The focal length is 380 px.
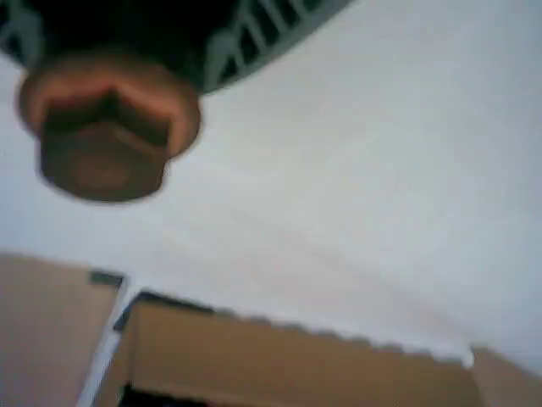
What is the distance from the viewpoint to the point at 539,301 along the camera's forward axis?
0.253 metres

